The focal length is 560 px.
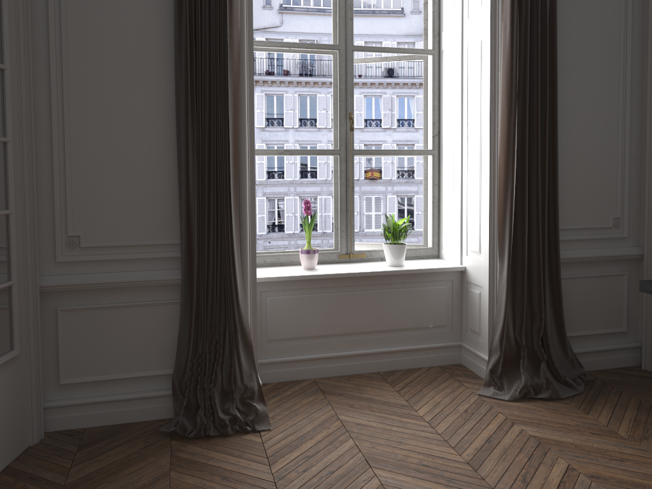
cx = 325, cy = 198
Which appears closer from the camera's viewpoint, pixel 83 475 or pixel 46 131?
pixel 83 475

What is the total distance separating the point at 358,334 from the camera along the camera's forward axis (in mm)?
3757

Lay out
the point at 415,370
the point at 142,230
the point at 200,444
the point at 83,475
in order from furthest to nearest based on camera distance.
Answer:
the point at 415,370 → the point at 142,230 → the point at 200,444 → the point at 83,475

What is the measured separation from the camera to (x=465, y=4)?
150 inches

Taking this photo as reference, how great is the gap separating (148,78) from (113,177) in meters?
0.56

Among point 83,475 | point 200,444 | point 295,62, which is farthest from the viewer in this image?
point 295,62

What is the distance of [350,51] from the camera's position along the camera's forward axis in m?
3.97

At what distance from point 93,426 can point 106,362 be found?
34 cm

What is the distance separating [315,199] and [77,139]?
13.6 ft

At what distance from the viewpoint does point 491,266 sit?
3.57m

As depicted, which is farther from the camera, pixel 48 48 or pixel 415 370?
pixel 415 370

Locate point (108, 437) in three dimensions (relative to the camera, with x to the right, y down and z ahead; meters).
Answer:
(-1.11, 1.22, 2.88)

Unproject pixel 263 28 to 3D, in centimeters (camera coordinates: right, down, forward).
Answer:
(-74, -202, 668)

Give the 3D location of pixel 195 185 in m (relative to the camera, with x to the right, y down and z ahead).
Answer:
(-0.70, -0.07, 3.01)

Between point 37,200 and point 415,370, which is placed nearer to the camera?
point 37,200

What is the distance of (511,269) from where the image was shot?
11.5ft

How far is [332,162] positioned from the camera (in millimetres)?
6942

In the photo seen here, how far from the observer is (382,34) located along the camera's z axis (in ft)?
22.8

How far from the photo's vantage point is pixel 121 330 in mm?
3035

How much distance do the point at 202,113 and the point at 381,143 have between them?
13.7ft

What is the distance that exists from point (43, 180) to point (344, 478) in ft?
6.82

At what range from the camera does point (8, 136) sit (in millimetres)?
2610

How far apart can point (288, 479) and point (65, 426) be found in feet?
4.27
